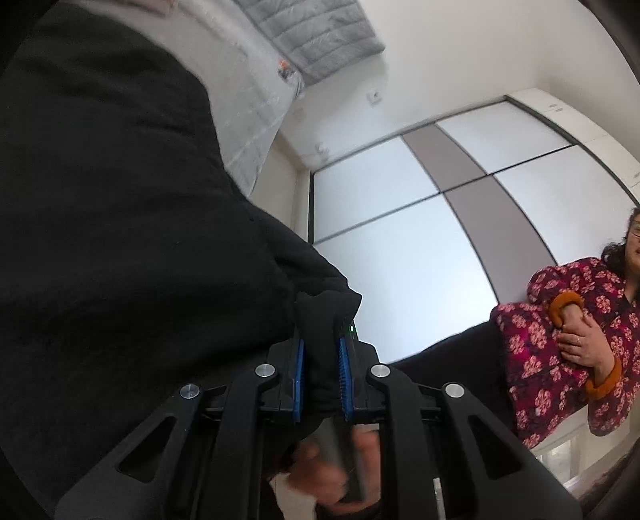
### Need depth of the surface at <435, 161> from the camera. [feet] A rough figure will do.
Approx. 4 ft.

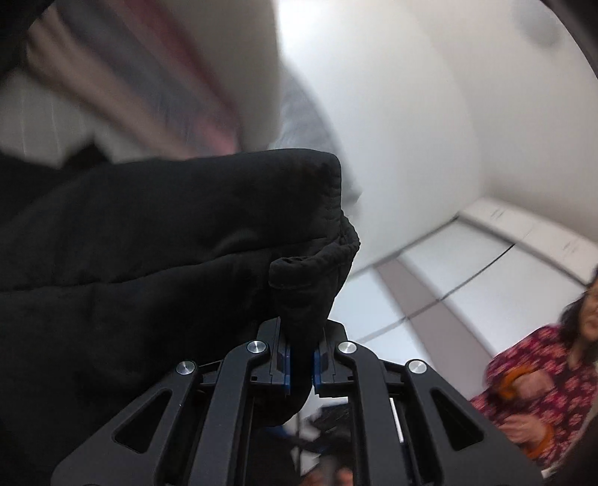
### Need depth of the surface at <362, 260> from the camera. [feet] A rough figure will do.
Approx. 7 ft.

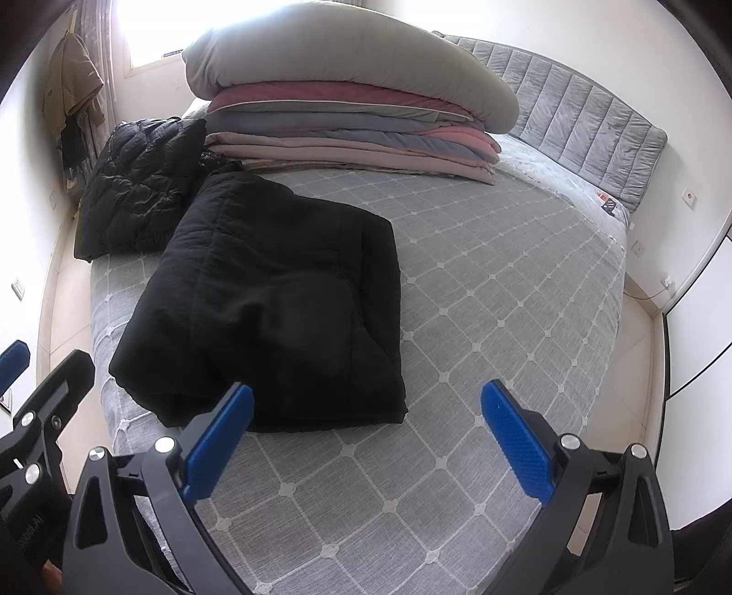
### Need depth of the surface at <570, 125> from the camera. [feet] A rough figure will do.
Approx. 4 ft.

